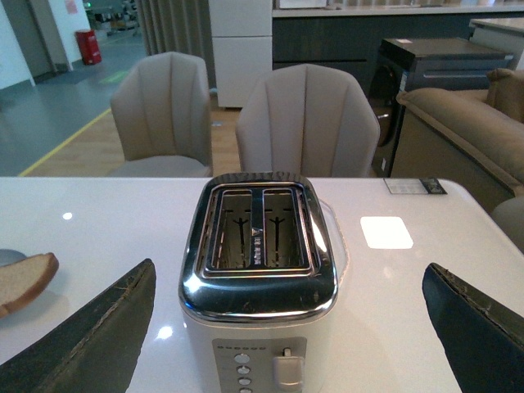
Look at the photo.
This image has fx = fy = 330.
Give the along-axis distance from the fingertip plane to the toaster at pixel (259, 286). (Unit: inches) Return JSON.
Answer:
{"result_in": 5.5}
What planar nudge makes the fingers point straight at the toaster at pixel (259, 286) (inches)? Return JSON. Positive means left and up.
Answer:
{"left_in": 0.4, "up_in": -5.7}
